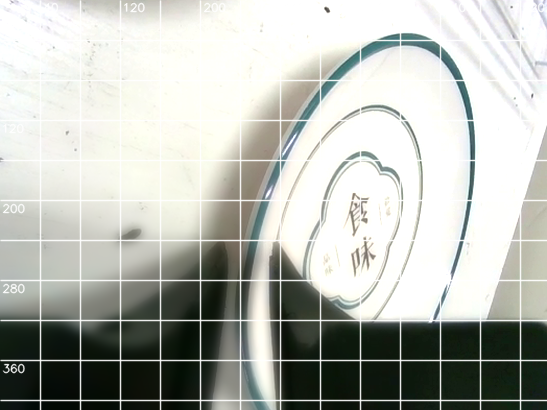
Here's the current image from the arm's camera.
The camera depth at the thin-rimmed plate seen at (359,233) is 22.1 cm.
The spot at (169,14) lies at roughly 11.7 cm from the camera.
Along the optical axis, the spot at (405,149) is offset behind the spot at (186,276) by 12.2 cm.
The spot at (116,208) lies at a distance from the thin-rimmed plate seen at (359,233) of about 13.8 cm.
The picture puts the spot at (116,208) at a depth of 11.9 cm.
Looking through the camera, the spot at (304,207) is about 18.3 cm away.
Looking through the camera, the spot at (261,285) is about 17.0 cm away.
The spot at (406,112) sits 22.3 cm from the camera.
